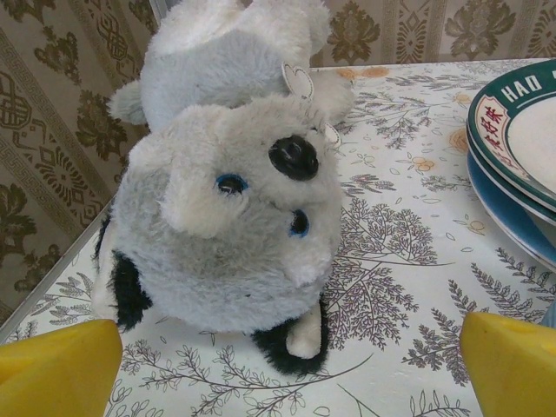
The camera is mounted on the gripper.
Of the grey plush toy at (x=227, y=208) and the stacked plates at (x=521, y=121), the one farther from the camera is the stacked plates.
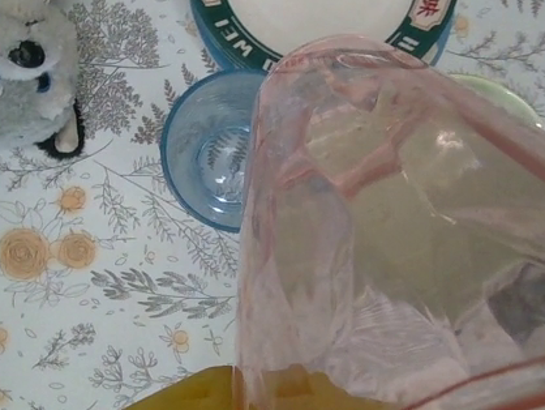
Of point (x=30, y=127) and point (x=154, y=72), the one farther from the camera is point (x=154, y=72).
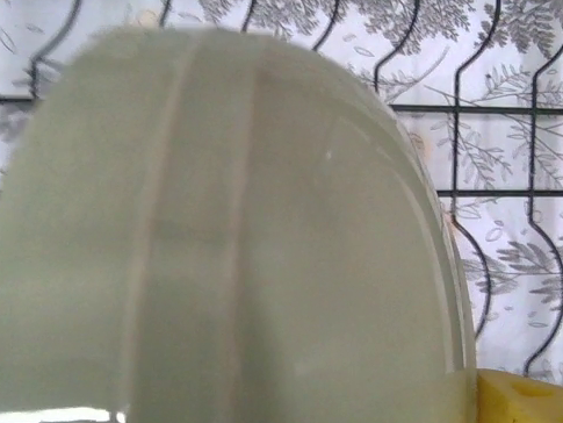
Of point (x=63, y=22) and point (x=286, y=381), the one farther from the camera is point (x=63, y=22).
